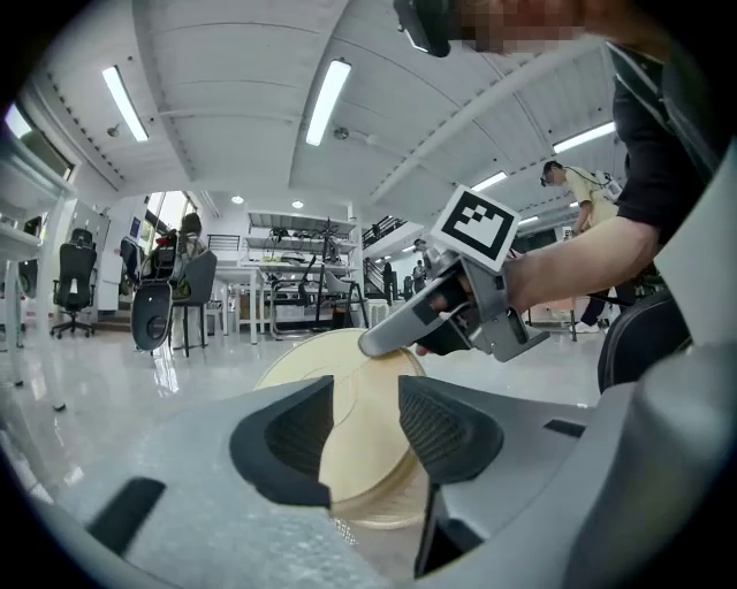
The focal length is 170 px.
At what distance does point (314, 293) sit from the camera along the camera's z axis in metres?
2.711

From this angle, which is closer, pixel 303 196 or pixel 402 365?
pixel 402 365

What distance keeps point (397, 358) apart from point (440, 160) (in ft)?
12.428

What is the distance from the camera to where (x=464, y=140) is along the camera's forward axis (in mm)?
2138

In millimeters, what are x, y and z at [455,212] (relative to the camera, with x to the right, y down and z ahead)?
(76, -69, 135)

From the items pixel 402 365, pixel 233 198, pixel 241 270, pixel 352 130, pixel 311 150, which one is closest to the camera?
pixel 402 365

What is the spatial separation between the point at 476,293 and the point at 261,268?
3090 mm

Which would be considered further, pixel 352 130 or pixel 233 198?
pixel 233 198

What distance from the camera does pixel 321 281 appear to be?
2.471 meters

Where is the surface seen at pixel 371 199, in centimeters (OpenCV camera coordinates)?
(7.6, -221.9, 391.2)

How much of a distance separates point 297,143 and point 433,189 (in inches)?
118.05

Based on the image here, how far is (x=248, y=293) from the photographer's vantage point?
91.51 inches

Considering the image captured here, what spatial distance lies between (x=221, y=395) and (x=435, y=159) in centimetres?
403.7

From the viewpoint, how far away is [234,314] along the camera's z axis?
7.308 feet

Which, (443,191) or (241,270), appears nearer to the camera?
(241,270)

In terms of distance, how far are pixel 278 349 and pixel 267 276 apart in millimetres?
2413

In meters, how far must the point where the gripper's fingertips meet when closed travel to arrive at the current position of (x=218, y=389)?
0.906

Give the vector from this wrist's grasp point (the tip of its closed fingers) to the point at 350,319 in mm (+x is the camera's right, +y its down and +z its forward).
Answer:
(-276, 373, 2514)

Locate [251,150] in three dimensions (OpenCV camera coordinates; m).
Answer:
(-1.946, -2.367, 2.100)

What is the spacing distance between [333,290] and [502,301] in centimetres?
207.2

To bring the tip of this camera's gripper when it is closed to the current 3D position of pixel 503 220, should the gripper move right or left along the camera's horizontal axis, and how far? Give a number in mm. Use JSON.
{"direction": "right", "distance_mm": 108}

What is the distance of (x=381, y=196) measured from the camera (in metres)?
3.658

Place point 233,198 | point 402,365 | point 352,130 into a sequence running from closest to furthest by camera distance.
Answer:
point 402,365 < point 352,130 < point 233,198

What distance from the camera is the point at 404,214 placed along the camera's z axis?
14.730 feet

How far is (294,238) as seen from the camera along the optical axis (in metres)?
2.616

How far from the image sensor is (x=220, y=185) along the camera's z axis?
2495 mm

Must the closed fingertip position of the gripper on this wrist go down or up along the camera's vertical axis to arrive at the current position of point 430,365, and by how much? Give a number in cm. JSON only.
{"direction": "down", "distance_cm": 38.8}
